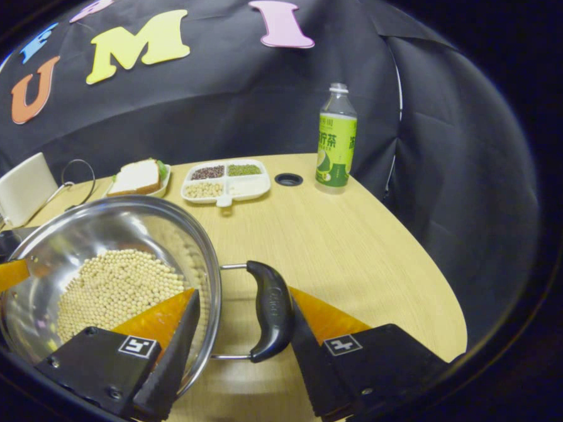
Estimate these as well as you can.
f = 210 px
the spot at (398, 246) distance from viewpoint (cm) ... 23.8
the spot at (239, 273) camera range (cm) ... 20.3
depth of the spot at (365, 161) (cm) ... 68.6
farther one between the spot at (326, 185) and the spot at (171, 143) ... spot at (171, 143)
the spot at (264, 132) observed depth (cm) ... 57.8
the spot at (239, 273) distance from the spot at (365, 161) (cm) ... 66.6
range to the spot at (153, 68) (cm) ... 35.5
